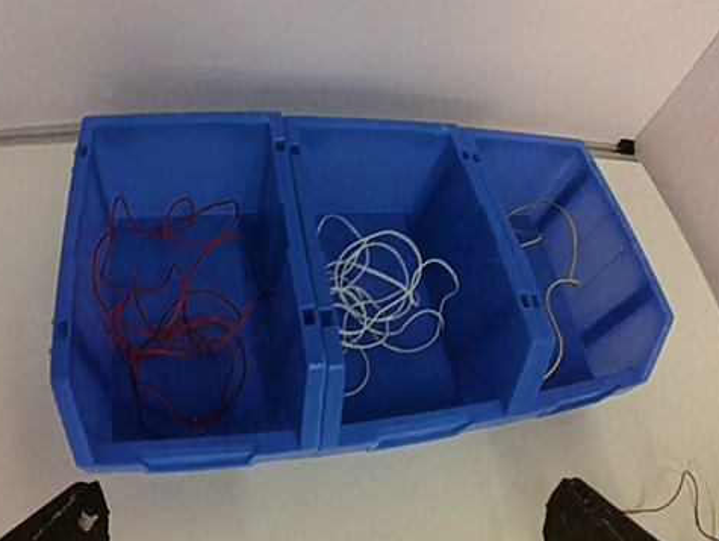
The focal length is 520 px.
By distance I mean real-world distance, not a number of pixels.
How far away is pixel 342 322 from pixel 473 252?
0.390 ft

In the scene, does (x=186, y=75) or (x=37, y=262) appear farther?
(x=186, y=75)

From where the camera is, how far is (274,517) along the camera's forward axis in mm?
331

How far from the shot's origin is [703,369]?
52.1 cm

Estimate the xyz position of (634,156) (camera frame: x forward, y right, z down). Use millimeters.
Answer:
(746, 450, -180)

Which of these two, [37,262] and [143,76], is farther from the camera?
[143,76]

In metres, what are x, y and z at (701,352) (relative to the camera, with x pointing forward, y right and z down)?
(0.534, 0.420, 0.102)

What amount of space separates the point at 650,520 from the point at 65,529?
1.650ft

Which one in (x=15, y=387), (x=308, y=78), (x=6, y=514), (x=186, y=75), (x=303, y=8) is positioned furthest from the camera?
(x=308, y=78)

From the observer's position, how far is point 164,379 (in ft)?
1.177

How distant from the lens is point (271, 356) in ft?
1.259

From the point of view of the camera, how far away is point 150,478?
0.321 metres

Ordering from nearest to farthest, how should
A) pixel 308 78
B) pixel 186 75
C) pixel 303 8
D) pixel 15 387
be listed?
pixel 15 387 → pixel 303 8 → pixel 186 75 → pixel 308 78

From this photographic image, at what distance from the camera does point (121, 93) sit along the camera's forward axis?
472 mm

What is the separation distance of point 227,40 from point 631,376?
49.1 cm

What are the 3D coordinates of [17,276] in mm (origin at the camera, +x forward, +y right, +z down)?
(365, -284, 7)

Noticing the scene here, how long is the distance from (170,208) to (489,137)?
287 mm

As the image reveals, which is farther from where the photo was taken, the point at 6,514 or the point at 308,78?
the point at 308,78

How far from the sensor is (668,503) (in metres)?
0.414

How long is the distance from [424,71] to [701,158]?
1.445ft

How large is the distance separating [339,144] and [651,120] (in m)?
0.587

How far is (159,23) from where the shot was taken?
1.371ft

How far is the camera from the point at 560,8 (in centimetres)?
50.1
